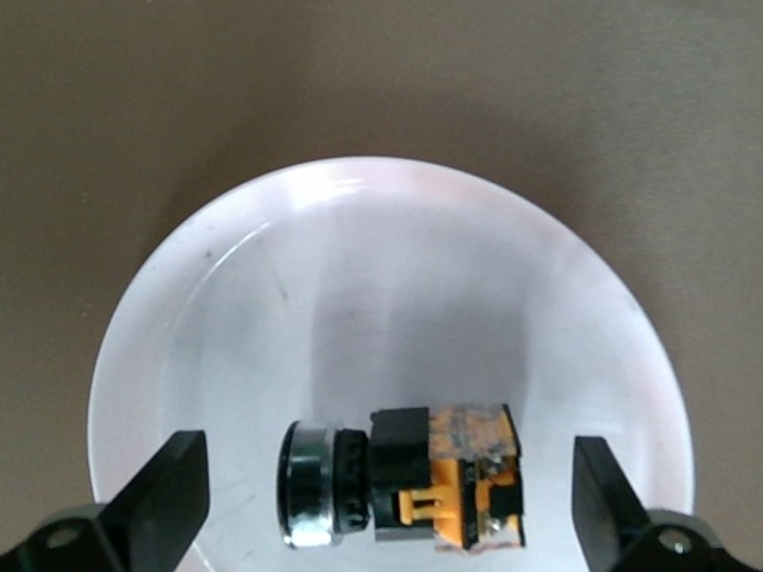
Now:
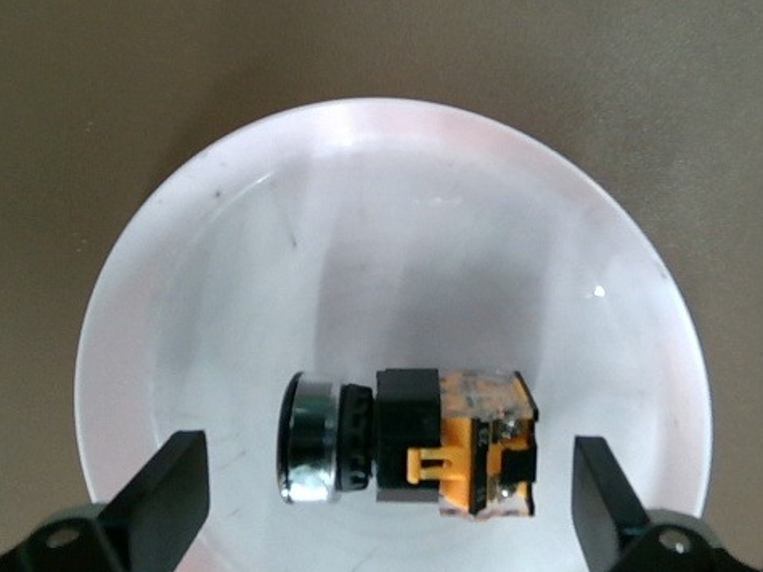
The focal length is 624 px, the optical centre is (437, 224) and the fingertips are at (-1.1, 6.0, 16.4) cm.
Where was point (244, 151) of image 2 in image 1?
[230, 214]
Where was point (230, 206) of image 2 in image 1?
[221, 265]
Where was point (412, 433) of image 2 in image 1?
[403, 476]
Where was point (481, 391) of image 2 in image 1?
[468, 428]
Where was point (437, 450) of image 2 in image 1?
[428, 491]
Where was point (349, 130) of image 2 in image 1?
[327, 187]
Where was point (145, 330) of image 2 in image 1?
[151, 386]
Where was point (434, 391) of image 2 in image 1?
[423, 432]
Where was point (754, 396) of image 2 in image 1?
[735, 412]
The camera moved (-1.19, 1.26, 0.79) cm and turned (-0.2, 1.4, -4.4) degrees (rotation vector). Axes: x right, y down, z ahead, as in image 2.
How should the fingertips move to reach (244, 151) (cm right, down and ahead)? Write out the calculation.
Same point in image 1: (230, 214)
Lens distortion: small
Corrected for the turn = (230, 214) rotated by (0.2, -1.4, 4.4) degrees = (214, 195)
Parallax in y = 195 − 151 = 44 px
Pixels from centre = 195 − 224 = -29 px
Depth = (focal length × move down − pixels from centre × move ahead) / parallax = (624 × 1.26 − (-29) × 0.79) / 44 = (786.24 − (-22.91)) / 44 = 809.15 / 44 = 18.4 cm
Right of the camera = (x − centre x) × depth / focal length = (244 − 437) × 18.4 / 624 = -5.7 cm
Down from the camera = (y − centre y) × depth / focal length = (151 − 224) × 18.4 / 624 = -2.2 cm
From the fingertips = (right, down, depth) − fingertips = (-5.7, -2.2, 18.4) − (-1.1, 6.0, 16.4) = (-4.6, -8.2, 2.0) cm
Between the fingers? no
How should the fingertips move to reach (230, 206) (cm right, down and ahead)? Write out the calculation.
Same point in image 1: (221, 265)
Lens distortion: small
Corrected for the turn = (221, 265) rotated by (0.2, -1.4, 4.4) degrees = (201, 246)
Parallax in y = 246 − 206 = 40 px
Pixels from centre = 246 − 224 = 22 px
Depth = (focal length × move down − pixels from centre × move ahead) / parallax = (624 × 1.26 − 22 × 0.79) / 40 = (786.24 − 17.38) / 40 = 768.86 / 40 = 19.2 cm
Right of the camera = (x − centre x) × depth / focal length = (230 − 437) × 19.2 / 624 = -6.4 cm
Down from the camera = (y − centre y) × depth / focal length = (206 − 224) × 19.2 / 624 = -0.6 cm
From the fingertips = (right, down, depth) − fingertips = (-6.4, -0.6, 19.2) − (-1.1, 6.0, 16.4) = (-5.3, -6.6, 2.8) cm
Between the fingers? no
